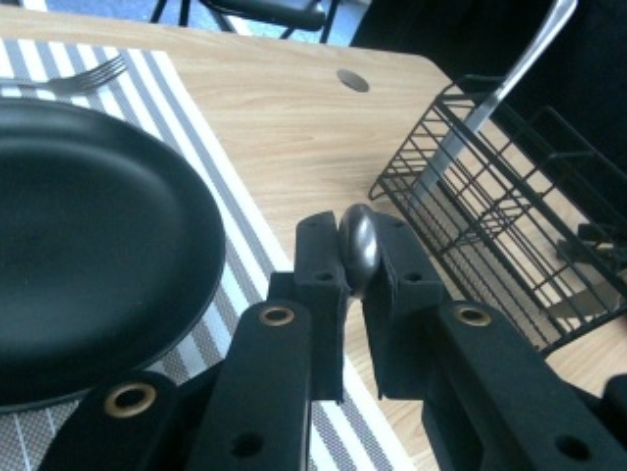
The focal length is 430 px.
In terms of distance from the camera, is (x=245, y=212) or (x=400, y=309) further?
(x=245, y=212)

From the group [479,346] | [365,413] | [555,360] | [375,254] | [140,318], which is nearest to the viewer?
[479,346]

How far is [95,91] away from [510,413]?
0.399 metres

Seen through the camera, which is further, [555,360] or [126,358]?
[555,360]

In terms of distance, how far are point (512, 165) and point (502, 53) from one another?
3.534 ft

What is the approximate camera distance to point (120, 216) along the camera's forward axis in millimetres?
280

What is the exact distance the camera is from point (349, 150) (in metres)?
0.464

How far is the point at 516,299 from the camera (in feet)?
1.360

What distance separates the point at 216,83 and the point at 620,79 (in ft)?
4.206

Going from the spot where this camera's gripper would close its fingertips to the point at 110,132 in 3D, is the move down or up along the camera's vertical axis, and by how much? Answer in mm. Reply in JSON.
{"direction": "up", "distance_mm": 81}

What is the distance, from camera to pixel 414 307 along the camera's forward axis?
78 mm

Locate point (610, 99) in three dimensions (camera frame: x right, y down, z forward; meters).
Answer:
(0.867, -0.398, 1.240)

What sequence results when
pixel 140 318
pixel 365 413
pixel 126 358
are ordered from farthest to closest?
1. pixel 365 413
2. pixel 140 318
3. pixel 126 358

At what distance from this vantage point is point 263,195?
14.40 inches

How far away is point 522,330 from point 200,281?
29.0 cm

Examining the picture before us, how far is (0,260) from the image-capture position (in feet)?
0.764

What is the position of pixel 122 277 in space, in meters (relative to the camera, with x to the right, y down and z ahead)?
(-0.115, 0.025, 0.255)

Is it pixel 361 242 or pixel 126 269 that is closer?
pixel 361 242

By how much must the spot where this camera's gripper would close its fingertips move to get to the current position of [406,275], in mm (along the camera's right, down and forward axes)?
(9, 0, -33)

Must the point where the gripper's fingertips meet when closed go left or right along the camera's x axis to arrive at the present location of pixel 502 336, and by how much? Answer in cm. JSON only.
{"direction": "right", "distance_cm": 2.1}

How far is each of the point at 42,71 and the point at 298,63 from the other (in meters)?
0.294

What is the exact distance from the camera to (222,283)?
0.963ft

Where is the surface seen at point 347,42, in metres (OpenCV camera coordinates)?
(0.180, -1.015, 2.233)

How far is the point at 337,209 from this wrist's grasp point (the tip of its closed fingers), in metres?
0.283

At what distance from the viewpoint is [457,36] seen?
63.05 inches

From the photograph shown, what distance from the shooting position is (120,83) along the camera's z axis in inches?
14.91

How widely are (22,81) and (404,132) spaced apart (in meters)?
0.405
